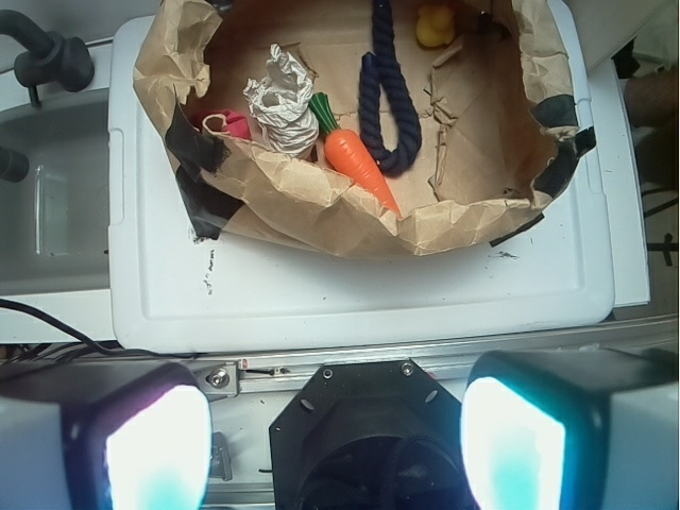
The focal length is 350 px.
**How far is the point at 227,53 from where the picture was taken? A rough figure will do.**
The point at 227,53 is at a depth of 13 in.

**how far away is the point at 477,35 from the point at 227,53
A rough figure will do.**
From the point at 227,53 to the point at 477,35 it is 9 in.

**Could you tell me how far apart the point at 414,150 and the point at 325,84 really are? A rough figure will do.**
distance from the point at 414,150 to the point at 325,84 is roughly 4 in

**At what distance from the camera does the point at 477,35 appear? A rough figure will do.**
From the lens, the point at 477,35 is about 12 in away.

